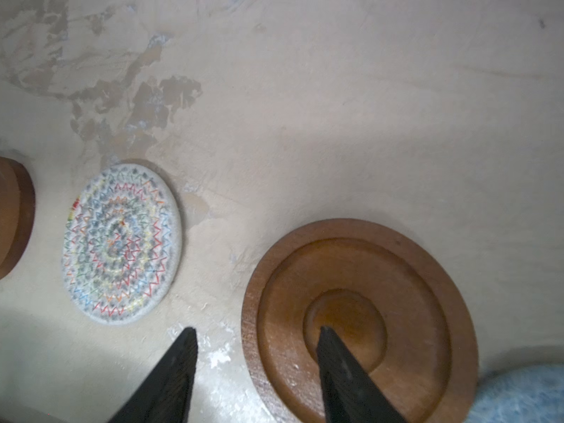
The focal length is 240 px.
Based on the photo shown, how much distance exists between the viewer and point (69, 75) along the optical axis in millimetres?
196

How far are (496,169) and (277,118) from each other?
11.8 centimetres

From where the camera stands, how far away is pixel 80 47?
197 mm

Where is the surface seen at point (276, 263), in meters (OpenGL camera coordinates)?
(-0.004, -0.028, -0.136)

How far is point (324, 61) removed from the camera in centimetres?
15.3

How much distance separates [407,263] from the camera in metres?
0.12

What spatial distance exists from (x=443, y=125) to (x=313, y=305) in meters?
0.11

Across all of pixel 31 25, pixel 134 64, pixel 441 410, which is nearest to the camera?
pixel 441 410

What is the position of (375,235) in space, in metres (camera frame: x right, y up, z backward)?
(0.046, -0.011, -0.126)

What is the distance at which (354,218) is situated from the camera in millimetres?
139

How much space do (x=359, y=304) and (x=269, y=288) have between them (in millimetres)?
47

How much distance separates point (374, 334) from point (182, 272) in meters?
0.12

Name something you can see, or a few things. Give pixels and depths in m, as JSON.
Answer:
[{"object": "whitish lacy coaster", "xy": [123, 244], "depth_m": 0.158}, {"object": "pale blue-grey coaster", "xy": [539, 395], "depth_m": 0.114}, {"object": "brown wooden coaster", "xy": [399, 286], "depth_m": 0.123}]

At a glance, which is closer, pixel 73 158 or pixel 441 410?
pixel 441 410

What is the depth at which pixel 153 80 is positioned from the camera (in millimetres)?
177

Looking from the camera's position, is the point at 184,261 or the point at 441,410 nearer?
the point at 441,410

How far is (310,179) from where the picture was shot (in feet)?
0.48

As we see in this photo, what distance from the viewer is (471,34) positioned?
5.52 inches
